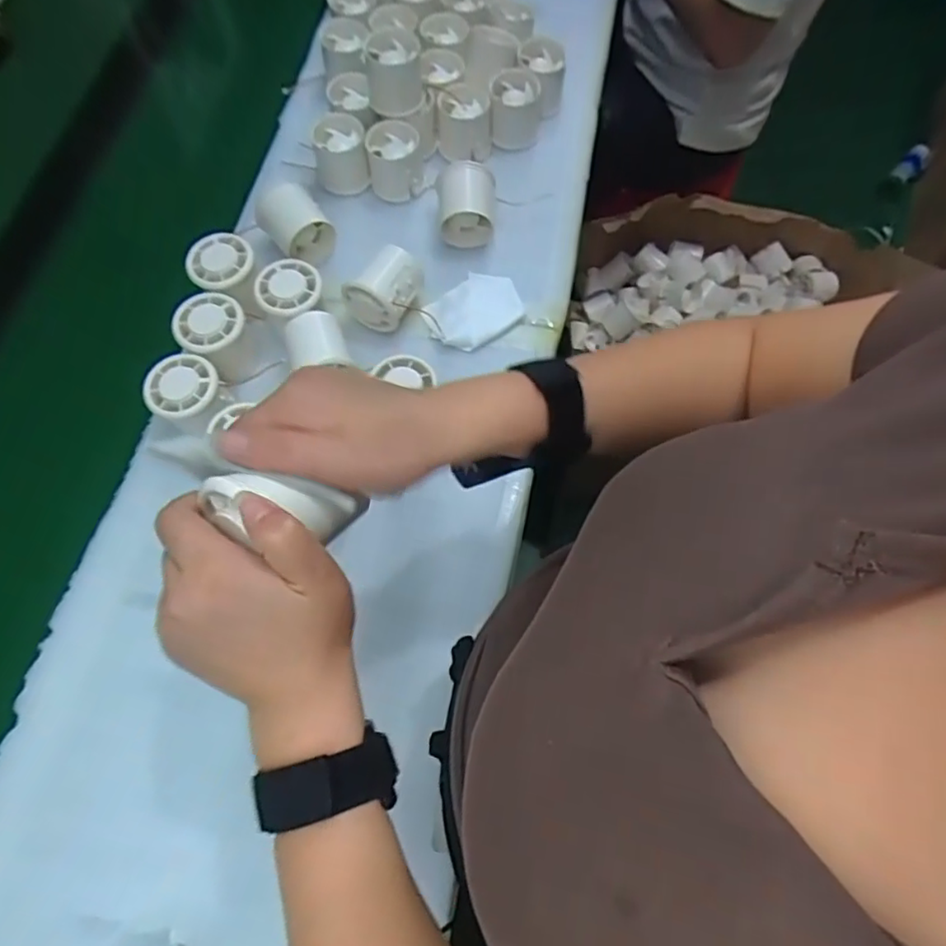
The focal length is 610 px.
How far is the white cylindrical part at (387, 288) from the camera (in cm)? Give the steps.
Endpoints: (355, 320), (417, 261)
Physical size: about 7.5 cm
Size in the image = sqrt((417 - 355)^2 + (320 - 261)^2) = 86 px
Depth = focal length * physical size / size in the image = 610 * 7.5 / 86 = 53.2 cm
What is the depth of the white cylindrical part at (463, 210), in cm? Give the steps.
Endpoints: (466, 161), (466, 249)
Physical size: about 8.2 cm
Size in the image = 249 - 161 = 88 px
Depth = focal length * physical size / size in the image = 610 * 8.2 / 88 = 56.8 cm
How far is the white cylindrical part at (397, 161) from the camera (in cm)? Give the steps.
Endpoints: (389, 119), (401, 203)
Physical size: about 8.2 cm
Size in the image = sqrt((401 - 389)^2 + (203 - 119)^2) = 85 px
Depth = focal length * physical size / size in the image = 610 * 8.2 / 85 = 58.8 cm
